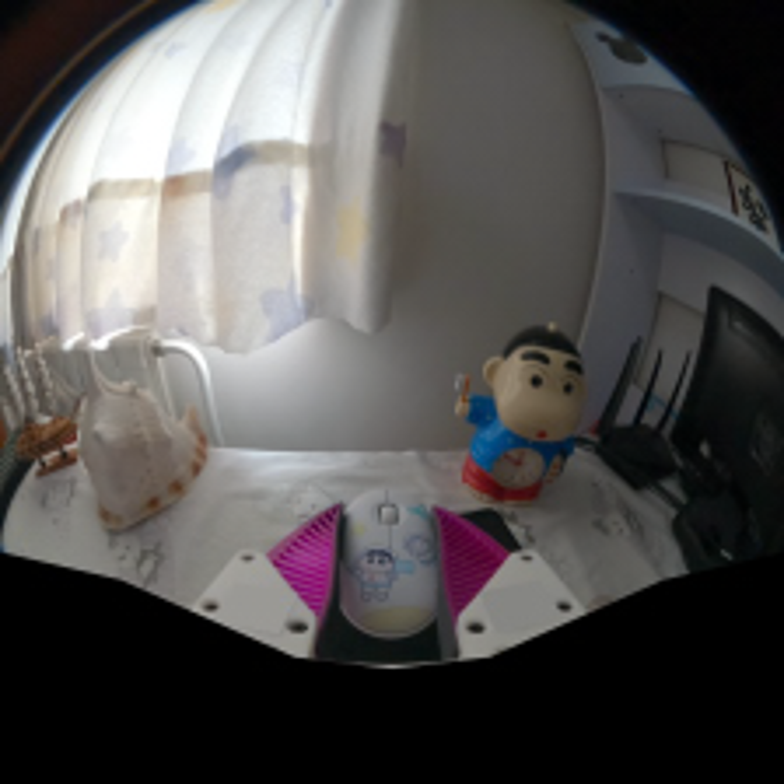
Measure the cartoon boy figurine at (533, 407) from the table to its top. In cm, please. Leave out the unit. 21.4
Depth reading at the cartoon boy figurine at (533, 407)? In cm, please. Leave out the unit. 28.3
